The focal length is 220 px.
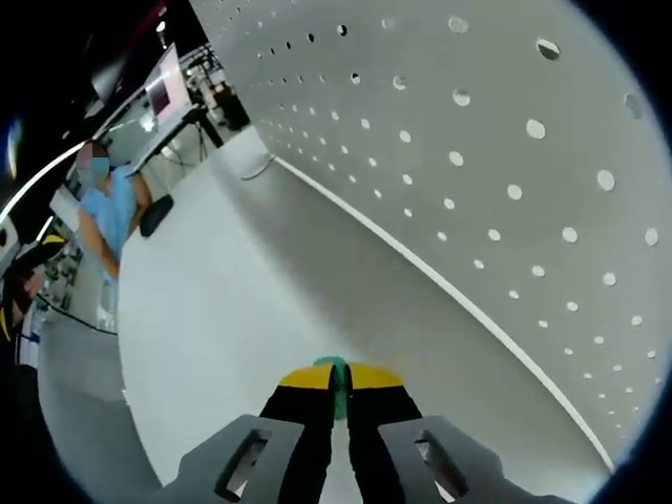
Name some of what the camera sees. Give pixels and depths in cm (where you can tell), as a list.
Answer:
- perforated mounting plate (474,137): 5.7 cm
- green hook assembly (339,376)
- white table (231,303): 18.5 cm

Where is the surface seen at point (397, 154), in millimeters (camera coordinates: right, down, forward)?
(28, -52, 98)

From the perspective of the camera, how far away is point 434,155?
0.08m

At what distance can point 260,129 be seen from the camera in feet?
0.80

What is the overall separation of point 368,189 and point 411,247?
0.05m

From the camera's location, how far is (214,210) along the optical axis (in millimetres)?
272

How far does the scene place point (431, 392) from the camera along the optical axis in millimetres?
115

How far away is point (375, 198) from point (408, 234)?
0.112ft

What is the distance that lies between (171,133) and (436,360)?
706mm

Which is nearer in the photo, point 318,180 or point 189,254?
point 318,180

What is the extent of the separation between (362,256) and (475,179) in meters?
0.12

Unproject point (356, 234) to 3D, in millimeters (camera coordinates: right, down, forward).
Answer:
(14, -22, 190)

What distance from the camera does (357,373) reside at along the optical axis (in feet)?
0.30

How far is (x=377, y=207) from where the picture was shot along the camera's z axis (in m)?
0.16

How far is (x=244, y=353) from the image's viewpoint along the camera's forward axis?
15.8 centimetres

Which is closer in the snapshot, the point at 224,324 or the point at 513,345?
the point at 513,345

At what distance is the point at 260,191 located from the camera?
0.854ft

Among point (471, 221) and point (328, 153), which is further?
point (328, 153)
